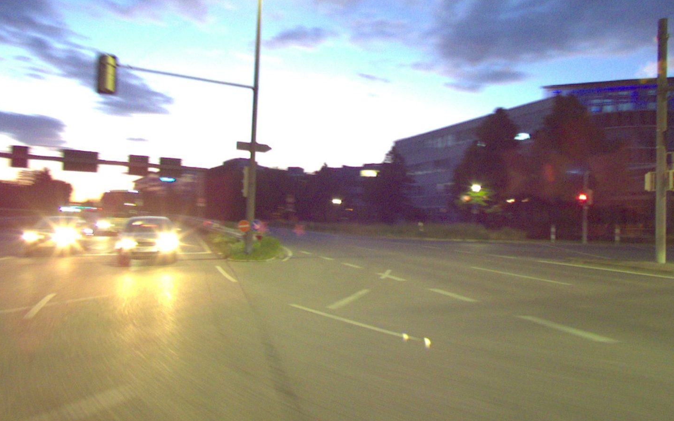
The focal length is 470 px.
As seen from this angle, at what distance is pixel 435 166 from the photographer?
74.5m

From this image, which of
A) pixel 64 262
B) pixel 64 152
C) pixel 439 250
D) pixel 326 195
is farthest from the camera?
pixel 326 195

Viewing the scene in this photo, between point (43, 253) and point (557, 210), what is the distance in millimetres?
40575

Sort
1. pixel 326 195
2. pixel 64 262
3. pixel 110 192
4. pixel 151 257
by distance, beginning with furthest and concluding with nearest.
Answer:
pixel 326 195 → pixel 110 192 → pixel 64 262 → pixel 151 257

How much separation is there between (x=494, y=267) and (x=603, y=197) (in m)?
32.6

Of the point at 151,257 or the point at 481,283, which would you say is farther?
the point at 151,257

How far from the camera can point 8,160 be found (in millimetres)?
48234

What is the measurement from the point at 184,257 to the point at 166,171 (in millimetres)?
37945

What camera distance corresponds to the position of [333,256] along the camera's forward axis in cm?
1984

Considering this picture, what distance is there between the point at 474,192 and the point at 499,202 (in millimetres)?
2259

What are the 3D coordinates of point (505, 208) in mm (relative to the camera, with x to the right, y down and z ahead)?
(14265, -166, 39542)

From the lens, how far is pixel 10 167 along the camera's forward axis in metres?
49.0

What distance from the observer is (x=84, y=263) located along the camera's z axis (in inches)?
633

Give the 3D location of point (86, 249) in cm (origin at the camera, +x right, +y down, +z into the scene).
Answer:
(-1112, 169, 2121)

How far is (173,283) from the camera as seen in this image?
11.1m

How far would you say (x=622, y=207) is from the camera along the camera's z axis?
137ft

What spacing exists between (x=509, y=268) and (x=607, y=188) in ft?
107

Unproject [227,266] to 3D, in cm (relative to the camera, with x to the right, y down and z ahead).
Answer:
(-348, 173, 1513)

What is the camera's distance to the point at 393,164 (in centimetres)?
6113

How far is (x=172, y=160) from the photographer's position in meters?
54.7

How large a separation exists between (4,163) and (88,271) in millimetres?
44862

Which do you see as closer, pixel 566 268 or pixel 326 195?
pixel 566 268

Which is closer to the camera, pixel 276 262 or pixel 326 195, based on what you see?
pixel 276 262
